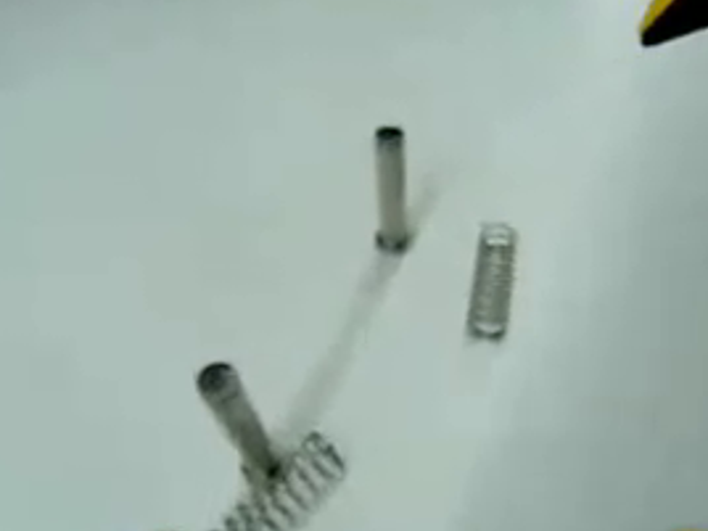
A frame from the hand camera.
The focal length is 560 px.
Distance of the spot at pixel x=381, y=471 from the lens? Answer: 17.6 cm
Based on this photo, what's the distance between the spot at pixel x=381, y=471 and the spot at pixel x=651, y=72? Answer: 34.4 cm
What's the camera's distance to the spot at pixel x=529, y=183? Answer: 27.0 cm
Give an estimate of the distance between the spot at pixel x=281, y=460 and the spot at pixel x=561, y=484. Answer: 9.4 cm
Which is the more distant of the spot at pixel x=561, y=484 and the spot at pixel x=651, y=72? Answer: The spot at pixel x=651, y=72
